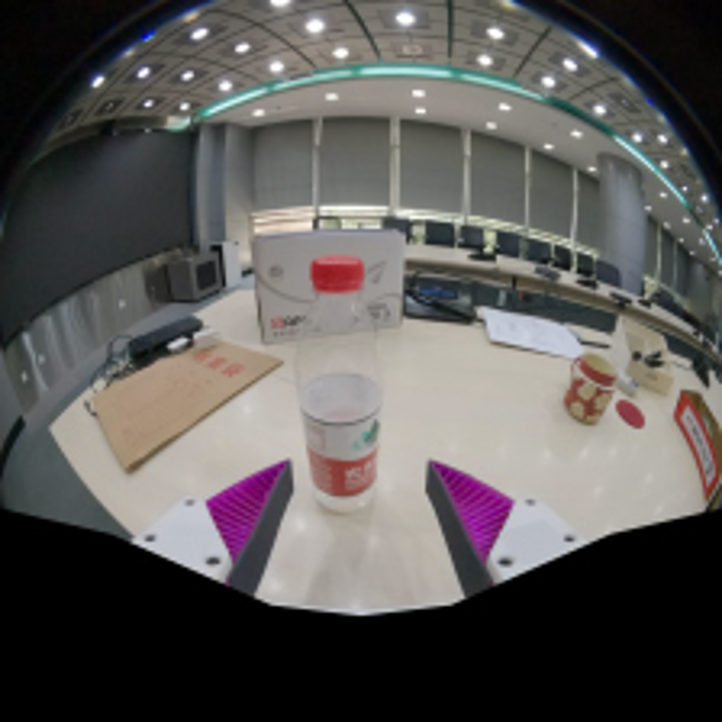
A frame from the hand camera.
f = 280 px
- Find the depth of the white table at (485, 404). Reply in plain English.
- Roughly 0.401 m.
- Find a patterned mug and give the pixel.
- (594, 388)
- In this picture, how far from the camera is the spot at pixel (517, 169)? Reply in plain English.
- Somewhere near 3.853 m.
- Looking at this photo, what's the depth of the spot at pixel (333, 559)? Reply in plain English.
- I'd say 0.200 m.
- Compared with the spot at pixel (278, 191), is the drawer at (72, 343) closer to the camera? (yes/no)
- I can't see the drawer here.
